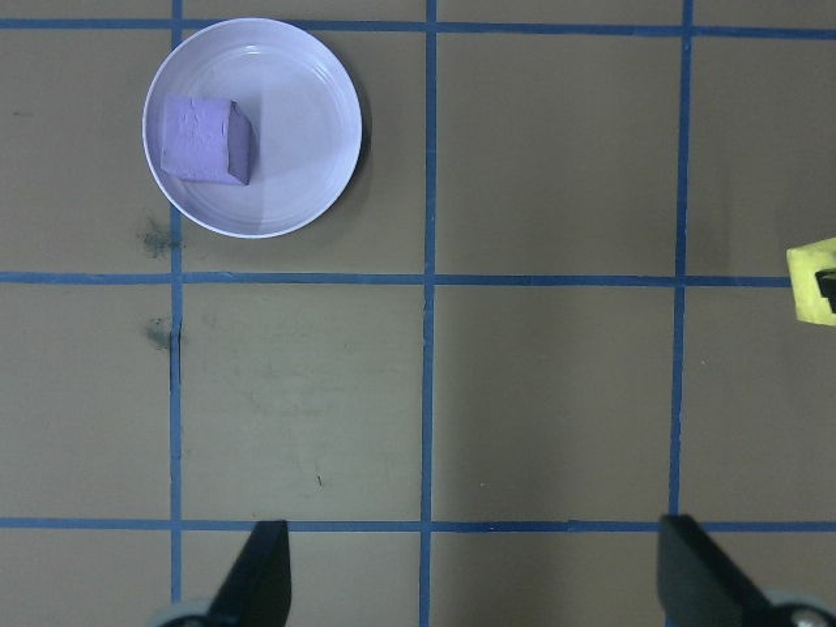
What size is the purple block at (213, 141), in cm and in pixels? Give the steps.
Actual size ≈ 7.2 cm
Endpoints: (162, 138), (248, 143)
Size in the image = √((248 − 162)² + (143 − 138)²) = 86 px
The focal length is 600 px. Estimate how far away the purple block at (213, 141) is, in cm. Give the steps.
Depth = focal length × actual size / size in the image = 600 × 7.2 / 86 = 50.2 cm
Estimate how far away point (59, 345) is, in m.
0.576
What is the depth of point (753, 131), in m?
0.577
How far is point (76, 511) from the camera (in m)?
0.579
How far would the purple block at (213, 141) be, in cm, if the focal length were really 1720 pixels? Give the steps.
Depth = focal length × actual size / size in the image = 1720 × 7.2 / 86 = 144.0 cm
